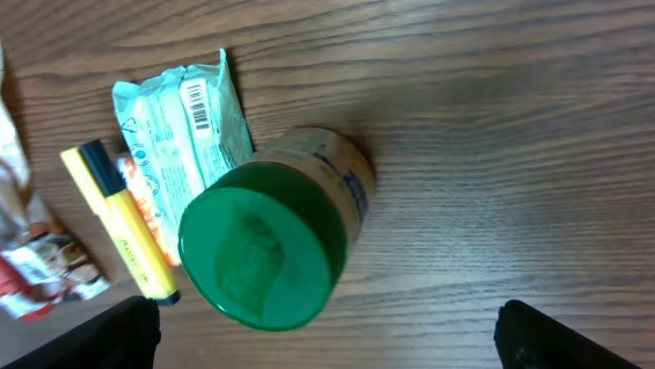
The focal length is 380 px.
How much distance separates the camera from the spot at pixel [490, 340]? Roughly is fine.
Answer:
22 cm.
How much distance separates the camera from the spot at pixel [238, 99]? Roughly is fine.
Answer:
21 cm.
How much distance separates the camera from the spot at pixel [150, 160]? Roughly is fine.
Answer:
22 cm.
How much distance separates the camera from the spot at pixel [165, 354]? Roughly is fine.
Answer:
34 cm.
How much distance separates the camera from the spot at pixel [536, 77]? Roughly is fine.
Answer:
16 cm.
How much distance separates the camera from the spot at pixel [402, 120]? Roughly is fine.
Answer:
19 cm.
